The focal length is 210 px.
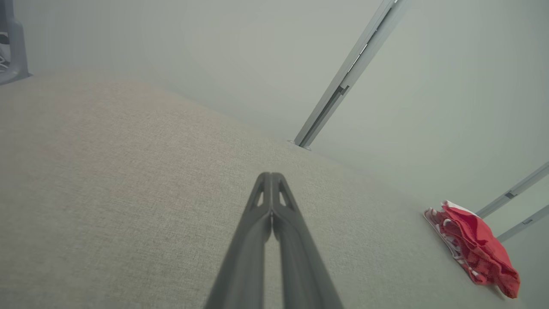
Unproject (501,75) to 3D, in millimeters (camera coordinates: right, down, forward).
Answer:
(756, -296, 667)

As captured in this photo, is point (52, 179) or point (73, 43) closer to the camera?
point (52, 179)

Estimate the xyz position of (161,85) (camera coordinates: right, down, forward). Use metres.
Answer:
(-0.378, -0.259, 0.682)

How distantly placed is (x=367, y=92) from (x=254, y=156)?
558 mm

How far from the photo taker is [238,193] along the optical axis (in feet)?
0.851

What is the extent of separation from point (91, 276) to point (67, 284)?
1.3cm

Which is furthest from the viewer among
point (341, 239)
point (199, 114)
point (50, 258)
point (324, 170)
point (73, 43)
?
point (73, 43)

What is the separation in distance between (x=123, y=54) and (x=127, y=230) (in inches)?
27.33

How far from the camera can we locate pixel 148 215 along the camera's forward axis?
189mm

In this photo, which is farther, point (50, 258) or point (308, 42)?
point (308, 42)

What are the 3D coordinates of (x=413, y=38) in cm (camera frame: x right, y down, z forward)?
(41.3, -37.7, 61.9)

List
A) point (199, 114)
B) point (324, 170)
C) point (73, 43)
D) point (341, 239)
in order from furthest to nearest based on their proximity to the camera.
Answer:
point (73, 43), point (324, 170), point (199, 114), point (341, 239)

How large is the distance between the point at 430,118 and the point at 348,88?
1.114 feet

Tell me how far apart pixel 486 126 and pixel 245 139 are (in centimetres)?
95.0

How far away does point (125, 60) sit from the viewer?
0.638 metres

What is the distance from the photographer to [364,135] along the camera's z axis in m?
0.807

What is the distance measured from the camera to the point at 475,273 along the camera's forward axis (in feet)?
1.238

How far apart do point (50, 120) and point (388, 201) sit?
0.573m

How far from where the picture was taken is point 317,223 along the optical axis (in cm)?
28.5

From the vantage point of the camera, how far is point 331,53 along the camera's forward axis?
0.641 metres

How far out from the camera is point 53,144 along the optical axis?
0.652ft

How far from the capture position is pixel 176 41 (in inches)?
24.11
